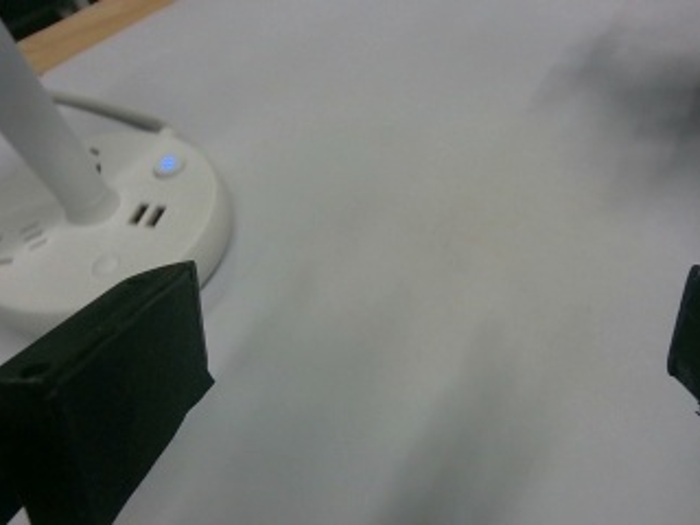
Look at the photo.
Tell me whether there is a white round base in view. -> Yes, there is a white round base on the left.
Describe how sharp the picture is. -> Slightly blurry and grainy
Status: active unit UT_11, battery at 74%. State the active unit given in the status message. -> UT_11
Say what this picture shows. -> Two dark gripper fingers are over a pale surface, with a white round base that has a slanted post and a glowing blue button at the left.
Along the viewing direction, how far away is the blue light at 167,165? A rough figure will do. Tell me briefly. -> From where the picture was taken, the blue light at 167,165 is about 246mm away.
